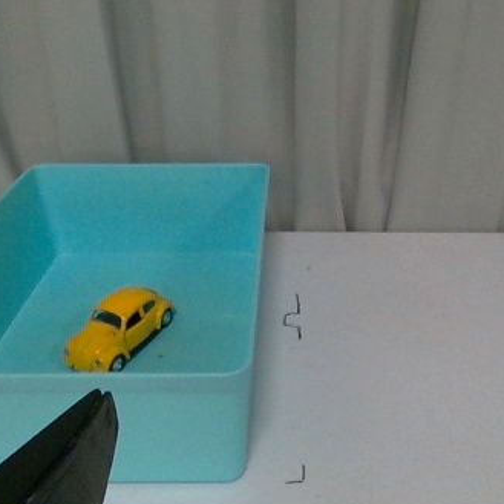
In which direction and by how much should the end effector translate sideways to align with the toy at pixel (118, 328), in cm? Roughly is fine. Tell me briefly. -> It's 14 cm to the left.
Moving forward 40 cm along where it's aimed, does the hand stay short of the toy at pixel (118, 328)? Answer yes or no. -> no
